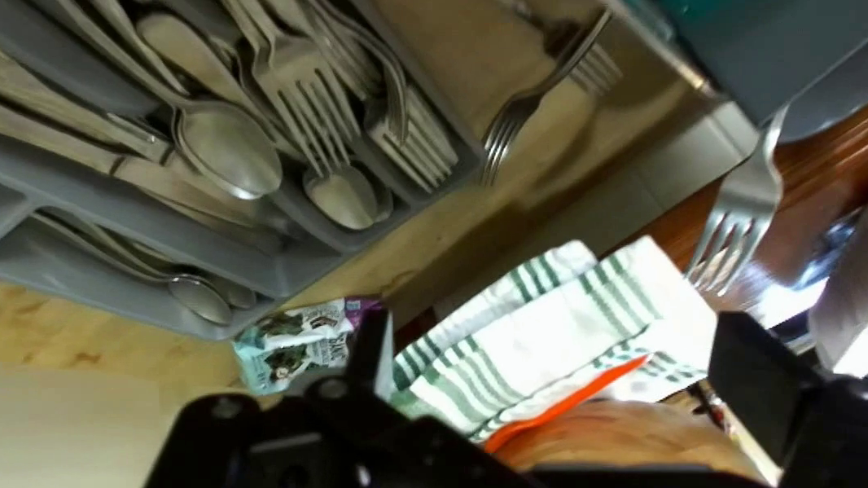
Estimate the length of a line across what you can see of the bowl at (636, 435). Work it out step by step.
True size ≈ 16.5 cm
Edges: (520, 433), (738, 443)
Size in pixels = √((738 - 520)² + (443 - 433)²) = 218 px
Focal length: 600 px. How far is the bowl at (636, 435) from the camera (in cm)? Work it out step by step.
Depth = focal length × true size / size in pixels = 600 × 16.5 / 218 = 45.4 cm
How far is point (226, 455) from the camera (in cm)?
9.4
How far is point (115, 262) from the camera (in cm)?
40.4
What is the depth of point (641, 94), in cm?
48.3
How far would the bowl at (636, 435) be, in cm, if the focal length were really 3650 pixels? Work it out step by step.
Depth = focal length × true size / size in pixels = 3650 × 16.5 / 218 = 276.3 cm
